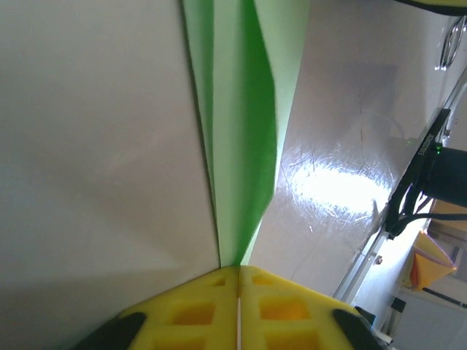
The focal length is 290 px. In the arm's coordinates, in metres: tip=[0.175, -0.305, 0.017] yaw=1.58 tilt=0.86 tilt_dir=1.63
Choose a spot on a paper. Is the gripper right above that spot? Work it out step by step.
Paper: at (245, 43)
Going straight down, the gripper lands at: (231, 276)
Error right in the picture ≈ 0.002 m
Error up in the picture ≈ 0.070 m
Picture right, in the arm's axes = (cos(yaw), sin(yaw)) = (cos(1.58), sin(1.58)) = (-0.009, 1.000)
Picture up, in the arm's axes = (-sin(yaw), cos(yaw)) = (-1.000, -0.009)
Move = error right · picture right + error up · picture up = 0.002 · (-0.009, 1.000) + 0.070 · (-1.000, -0.009) = (-0.070, 0.001) m
Target = tip + move = (0.175, -0.305) + (-0.070, 0.001) = (0.105, -0.304) m
Distance to move = √((-0.070)² + 0.001²) = 0.070 m
Lined up (within 0.02 m)? 0.070 ≥ 0.02, so no
